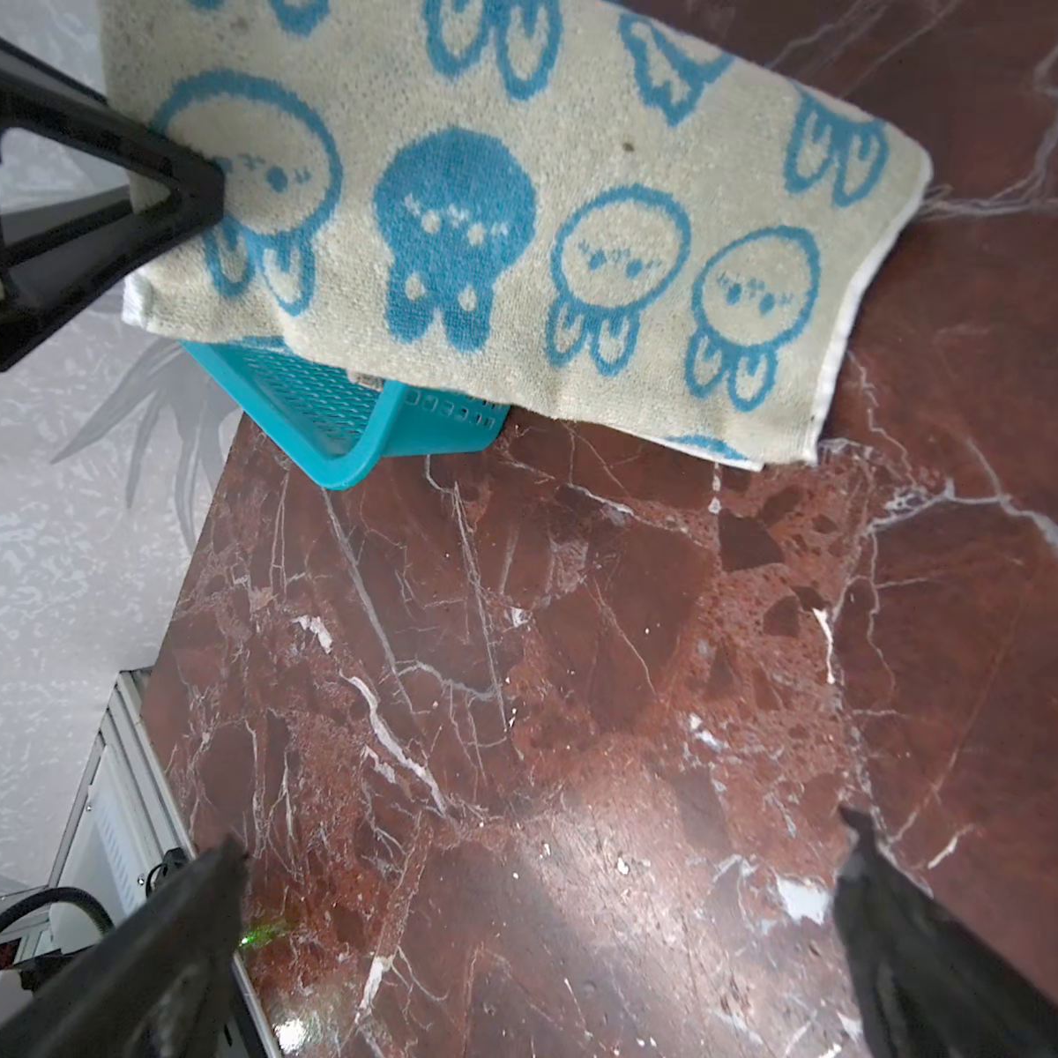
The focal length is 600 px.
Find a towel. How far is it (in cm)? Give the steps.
Location: (549, 211)
Opposite edges: (113, 106), (870, 278)
Apparent size = sqrt((870 - 113)^2 + (278 - 106)^2) = 776 px
True size: about 24.5 cm
Depth = focal length * true size / apparent size = 600 * 24.5 / 776 = 18.9 cm
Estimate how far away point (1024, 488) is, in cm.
20.2
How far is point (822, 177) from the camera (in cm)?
20.0
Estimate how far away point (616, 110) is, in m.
0.18
